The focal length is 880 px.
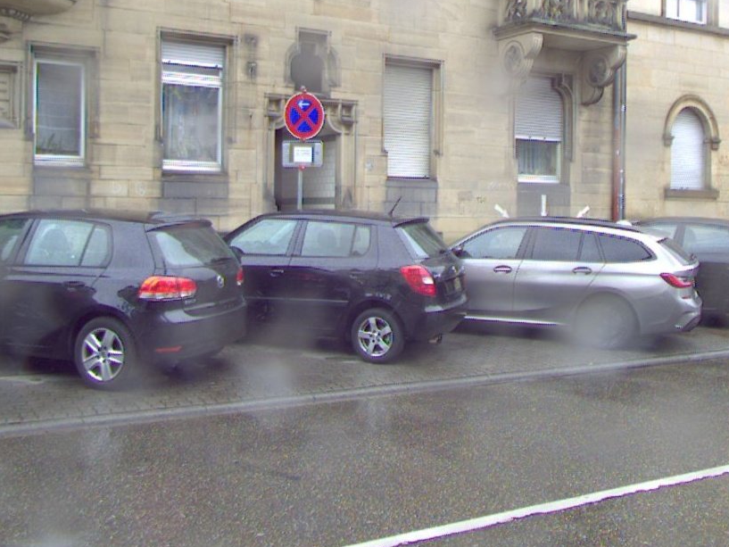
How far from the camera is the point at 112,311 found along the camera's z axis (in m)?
7.62

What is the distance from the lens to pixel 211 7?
14023mm

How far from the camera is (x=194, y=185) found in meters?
14.1

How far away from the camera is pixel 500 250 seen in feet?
41.1

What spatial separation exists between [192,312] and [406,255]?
2362 mm

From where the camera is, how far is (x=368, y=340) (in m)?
9.14

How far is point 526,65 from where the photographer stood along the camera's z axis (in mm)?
17777

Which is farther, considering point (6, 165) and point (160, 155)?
point (160, 155)

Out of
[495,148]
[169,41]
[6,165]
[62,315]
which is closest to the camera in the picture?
[62,315]

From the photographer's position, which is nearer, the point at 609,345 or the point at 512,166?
the point at 609,345

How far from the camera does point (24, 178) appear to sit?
12.8 metres

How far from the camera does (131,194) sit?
13.6 meters

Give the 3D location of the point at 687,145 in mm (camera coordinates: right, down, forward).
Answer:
(7606, -2881, 20524)

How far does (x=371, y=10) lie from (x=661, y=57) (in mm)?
7670

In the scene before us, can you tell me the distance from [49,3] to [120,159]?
2.44 meters

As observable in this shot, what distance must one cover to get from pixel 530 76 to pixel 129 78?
8.49m

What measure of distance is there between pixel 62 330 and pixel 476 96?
36.4 feet

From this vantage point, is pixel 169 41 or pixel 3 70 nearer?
pixel 3 70

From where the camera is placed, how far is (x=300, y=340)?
990cm

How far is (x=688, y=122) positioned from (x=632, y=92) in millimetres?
2298

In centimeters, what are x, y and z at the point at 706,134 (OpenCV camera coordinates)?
(807, -315, 2057)

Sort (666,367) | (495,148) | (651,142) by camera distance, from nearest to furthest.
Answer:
1. (666,367)
2. (495,148)
3. (651,142)

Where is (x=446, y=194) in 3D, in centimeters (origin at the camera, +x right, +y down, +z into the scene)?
(157, -147, 1677)
